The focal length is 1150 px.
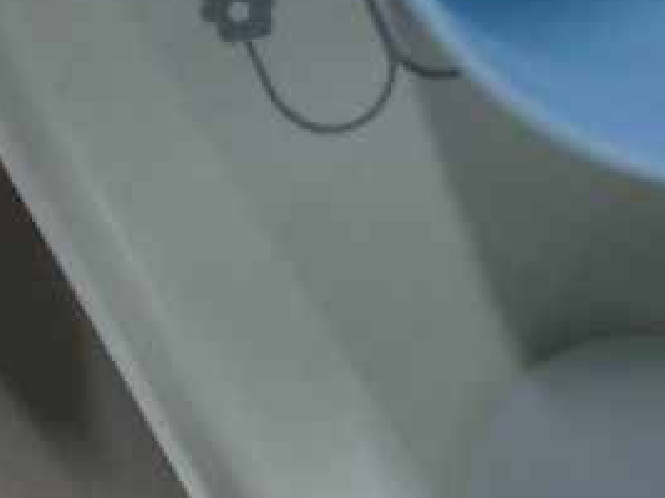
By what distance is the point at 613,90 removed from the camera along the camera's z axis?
0.414 feet

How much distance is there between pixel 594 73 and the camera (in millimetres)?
136

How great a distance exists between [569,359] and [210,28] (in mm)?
79

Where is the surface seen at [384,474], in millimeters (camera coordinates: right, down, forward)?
(9, 38, 196)

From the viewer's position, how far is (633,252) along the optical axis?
0.191 metres

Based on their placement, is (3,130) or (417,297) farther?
(417,297)

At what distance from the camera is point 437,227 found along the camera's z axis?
18.5 cm

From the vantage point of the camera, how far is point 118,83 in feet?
0.562

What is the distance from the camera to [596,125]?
10.5 cm

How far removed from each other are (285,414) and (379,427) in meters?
0.016

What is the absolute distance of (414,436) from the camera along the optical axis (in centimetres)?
19.5

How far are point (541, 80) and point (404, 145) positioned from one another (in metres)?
0.060

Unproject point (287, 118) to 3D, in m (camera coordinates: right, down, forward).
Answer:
(-0.007, -0.020, 0.176)

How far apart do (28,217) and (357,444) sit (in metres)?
0.065

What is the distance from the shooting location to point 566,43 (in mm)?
153

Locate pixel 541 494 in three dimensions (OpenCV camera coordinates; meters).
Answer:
(0.030, 0.035, 0.165)

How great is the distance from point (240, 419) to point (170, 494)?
0.70 inches

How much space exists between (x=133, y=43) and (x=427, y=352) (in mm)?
69

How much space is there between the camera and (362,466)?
19.5 centimetres
